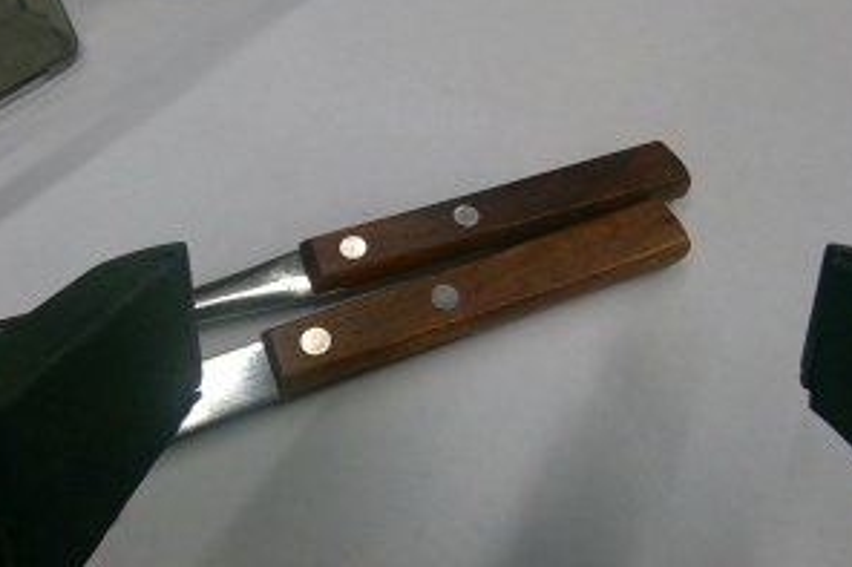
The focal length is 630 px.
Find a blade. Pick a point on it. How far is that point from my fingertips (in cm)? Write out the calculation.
Where the fingertips would meet: pixel (496, 263), depth ≈ 11.4 cm
Blade: pixel (237, 389), depth ≈ 12.1 cm
Forward = object depth - fingertip depth = 12.1 - 11.4 = 0.7 cm
Right of the fingertips ≈ -5.0 cm
Down from the fingertips ≈ 2.5 cm
Distance = √(forward² + right² + down²) = √(0.7² + (-5.0)² + 2.5²) = 5.6 cm
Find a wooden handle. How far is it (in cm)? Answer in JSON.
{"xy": [436, 309], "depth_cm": 13.0}
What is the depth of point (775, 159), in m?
0.183
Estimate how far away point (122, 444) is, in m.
0.068
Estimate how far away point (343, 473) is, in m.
0.119
